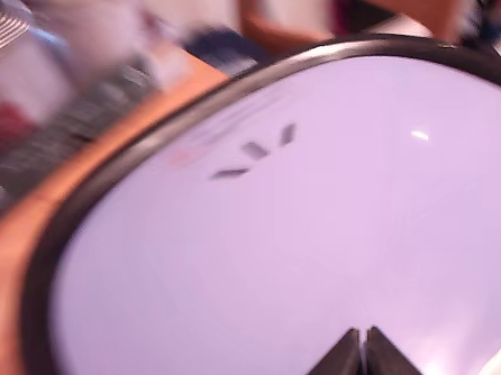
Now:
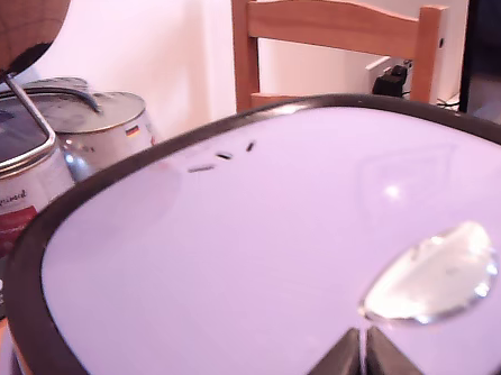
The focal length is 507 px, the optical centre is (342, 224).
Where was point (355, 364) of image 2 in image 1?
on the gripper
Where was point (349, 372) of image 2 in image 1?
on the gripper
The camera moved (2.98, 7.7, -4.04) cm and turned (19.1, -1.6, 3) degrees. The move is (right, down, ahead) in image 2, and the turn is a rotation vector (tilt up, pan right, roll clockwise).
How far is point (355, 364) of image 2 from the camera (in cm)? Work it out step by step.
Match in image 1: it moves with the camera, so can't triangulate
Estimated depth: about 11.2 cm
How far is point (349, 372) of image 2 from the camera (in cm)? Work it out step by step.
Match in image 1: it moves with the camera, so can't triangulate
Estimated depth: about 10.6 cm
